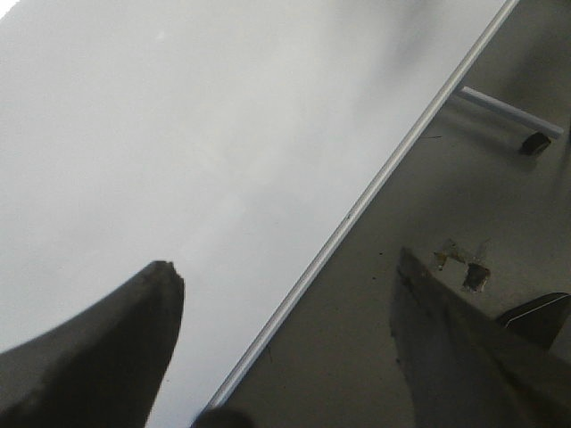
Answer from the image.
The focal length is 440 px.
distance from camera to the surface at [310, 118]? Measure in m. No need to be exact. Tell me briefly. Roughly 0.44 m.
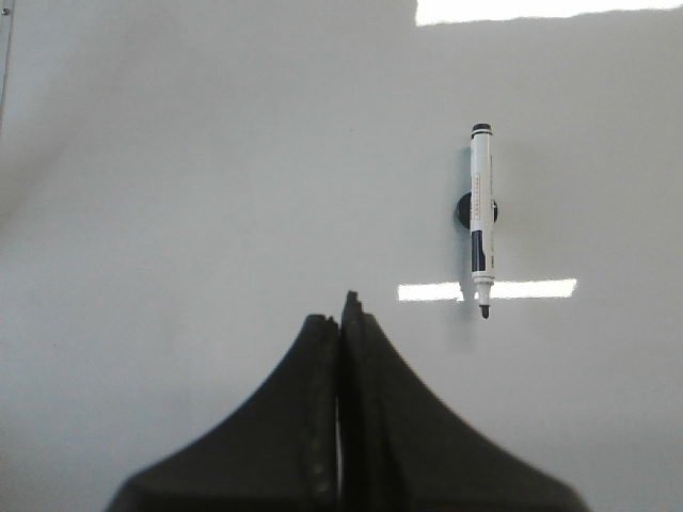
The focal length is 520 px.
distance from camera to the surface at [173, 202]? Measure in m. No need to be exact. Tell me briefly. Roughly 0.39 m.
